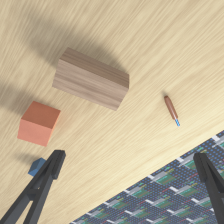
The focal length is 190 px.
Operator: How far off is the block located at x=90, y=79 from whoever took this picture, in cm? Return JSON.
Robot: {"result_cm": 21.2}
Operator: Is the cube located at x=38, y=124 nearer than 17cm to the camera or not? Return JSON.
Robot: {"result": false}
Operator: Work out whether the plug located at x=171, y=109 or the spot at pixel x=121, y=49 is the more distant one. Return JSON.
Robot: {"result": "plug located at x=171, y=109"}
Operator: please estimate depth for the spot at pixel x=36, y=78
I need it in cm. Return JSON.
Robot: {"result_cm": 25.7}
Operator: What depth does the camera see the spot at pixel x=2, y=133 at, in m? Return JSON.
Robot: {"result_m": 0.329}
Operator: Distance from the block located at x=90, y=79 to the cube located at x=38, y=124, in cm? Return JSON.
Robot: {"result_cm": 9.7}
